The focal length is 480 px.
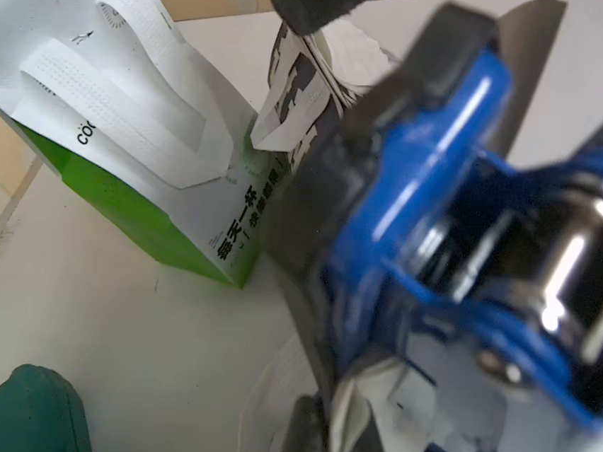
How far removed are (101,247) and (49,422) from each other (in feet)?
0.577

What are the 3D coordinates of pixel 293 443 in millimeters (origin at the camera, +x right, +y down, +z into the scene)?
(-1, 33, 86)

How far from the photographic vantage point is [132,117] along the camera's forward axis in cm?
29.2

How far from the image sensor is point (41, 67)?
0.260 m

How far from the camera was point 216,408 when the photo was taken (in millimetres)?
378

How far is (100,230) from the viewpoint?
0.505 metres

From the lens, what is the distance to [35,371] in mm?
374

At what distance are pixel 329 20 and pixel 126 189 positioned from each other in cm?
22.0

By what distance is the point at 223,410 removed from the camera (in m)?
0.375

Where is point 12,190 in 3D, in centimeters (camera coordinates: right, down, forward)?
(-33.9, -4.4, 58.6)

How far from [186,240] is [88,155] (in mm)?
91

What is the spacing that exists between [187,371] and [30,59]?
0.798 feet

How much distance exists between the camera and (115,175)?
1.047 ft

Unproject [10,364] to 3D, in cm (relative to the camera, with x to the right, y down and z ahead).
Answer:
(-25.0, 10.8, 45.1)

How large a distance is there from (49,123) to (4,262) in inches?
12.04

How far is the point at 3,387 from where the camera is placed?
0.370 metres

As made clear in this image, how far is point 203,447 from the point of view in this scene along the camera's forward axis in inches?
14.44

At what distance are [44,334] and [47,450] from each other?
0.462 feet
